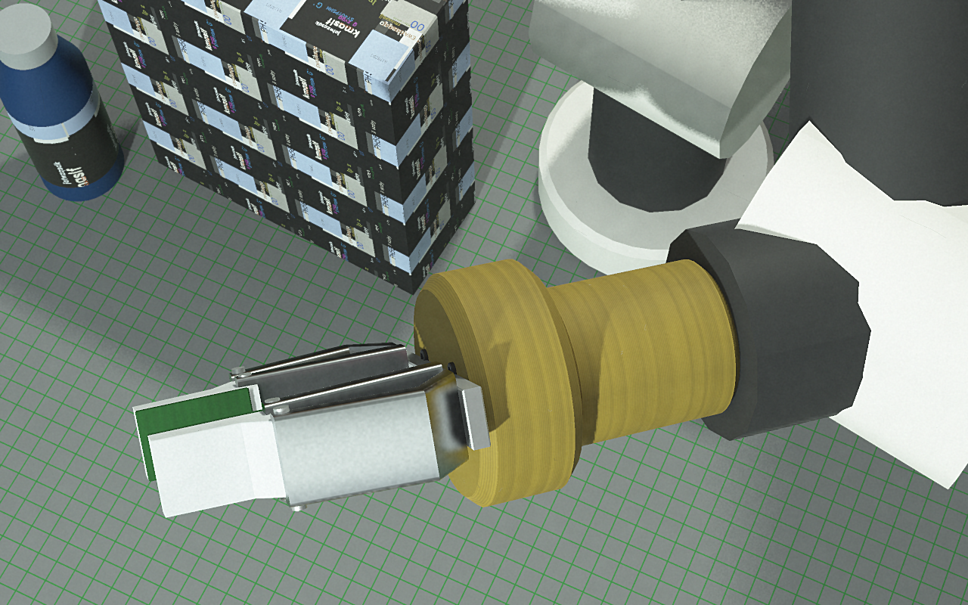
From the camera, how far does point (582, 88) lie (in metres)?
0.87

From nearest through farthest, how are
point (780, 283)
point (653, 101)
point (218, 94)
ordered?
1. point (780, 283)
2. point (653, 101)
3. point (218, 94)

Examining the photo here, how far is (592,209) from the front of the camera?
2.737 feet

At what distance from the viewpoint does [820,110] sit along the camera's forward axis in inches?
21.31

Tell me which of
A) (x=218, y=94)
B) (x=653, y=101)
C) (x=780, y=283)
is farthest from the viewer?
(x=218, y=94)

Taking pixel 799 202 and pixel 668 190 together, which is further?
pixel 668 190

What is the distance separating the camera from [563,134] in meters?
0.85

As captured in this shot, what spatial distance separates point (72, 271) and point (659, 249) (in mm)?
312

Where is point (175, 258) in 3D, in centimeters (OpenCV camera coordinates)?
(-16.6, -2.4, 86.5)

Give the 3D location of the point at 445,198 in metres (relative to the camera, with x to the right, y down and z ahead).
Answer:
(-0.020, -0.053, 0.823)

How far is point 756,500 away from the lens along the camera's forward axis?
80.0 centimetres

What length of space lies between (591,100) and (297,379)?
381mm

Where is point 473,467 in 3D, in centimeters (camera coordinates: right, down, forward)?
(-0.3, 5.2, 50.3)

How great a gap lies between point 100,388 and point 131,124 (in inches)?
6.32

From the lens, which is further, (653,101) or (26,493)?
(26,493)

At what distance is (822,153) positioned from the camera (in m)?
0.54

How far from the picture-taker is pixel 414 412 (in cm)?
45.9

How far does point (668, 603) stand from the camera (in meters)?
0.78

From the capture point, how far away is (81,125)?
825mm

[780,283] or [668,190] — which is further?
[668,190]

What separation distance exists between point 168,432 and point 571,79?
1.615 ft

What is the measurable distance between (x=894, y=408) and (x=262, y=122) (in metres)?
0.36

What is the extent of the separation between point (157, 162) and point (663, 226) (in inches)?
11.11
